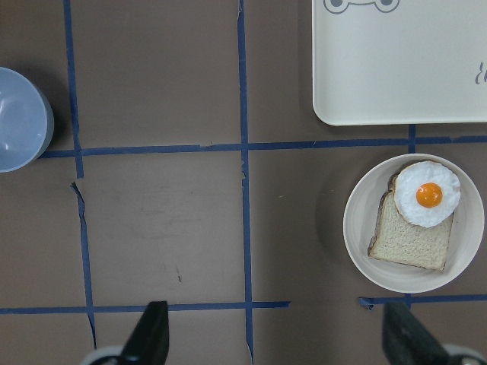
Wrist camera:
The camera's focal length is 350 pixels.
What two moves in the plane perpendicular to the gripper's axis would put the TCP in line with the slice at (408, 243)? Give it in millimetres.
221 right; 65 down
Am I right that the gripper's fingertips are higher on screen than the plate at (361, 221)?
no
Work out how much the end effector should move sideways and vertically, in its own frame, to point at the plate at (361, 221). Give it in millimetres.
157 right; 36 down
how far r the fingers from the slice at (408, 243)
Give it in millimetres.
411
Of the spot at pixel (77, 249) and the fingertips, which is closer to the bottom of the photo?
the fingertips
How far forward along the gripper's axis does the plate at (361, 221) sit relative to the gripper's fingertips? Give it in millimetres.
356
